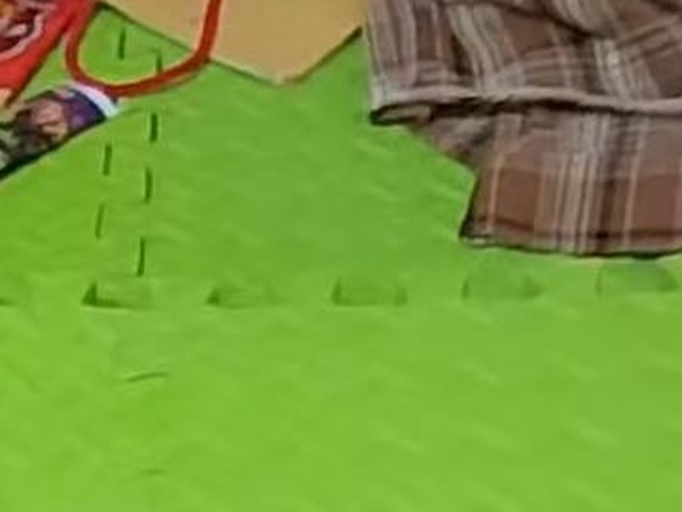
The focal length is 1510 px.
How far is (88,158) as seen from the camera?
27.18 inches

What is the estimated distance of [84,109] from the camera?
71.7cm

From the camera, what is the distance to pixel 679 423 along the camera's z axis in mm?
522

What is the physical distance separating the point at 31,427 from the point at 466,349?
157 mm

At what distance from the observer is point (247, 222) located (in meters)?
0.660

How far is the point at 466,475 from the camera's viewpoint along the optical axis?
50.8 cm

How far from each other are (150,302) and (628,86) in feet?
0.823

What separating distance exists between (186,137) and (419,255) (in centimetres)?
14.0

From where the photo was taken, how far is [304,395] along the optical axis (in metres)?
0.531

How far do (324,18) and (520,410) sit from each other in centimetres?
31.4

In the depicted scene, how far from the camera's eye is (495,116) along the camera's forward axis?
2.334ft

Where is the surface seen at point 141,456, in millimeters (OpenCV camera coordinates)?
(-68, 69, 513)

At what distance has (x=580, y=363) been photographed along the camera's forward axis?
1.788 feet

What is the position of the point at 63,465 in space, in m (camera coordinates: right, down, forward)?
(-0.094, 0.072, 0.508)

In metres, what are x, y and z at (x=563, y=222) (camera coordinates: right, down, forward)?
(0.090, -0.013, 0.655)

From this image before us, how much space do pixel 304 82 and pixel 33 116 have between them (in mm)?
131

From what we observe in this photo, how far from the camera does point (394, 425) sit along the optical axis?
0.522 m
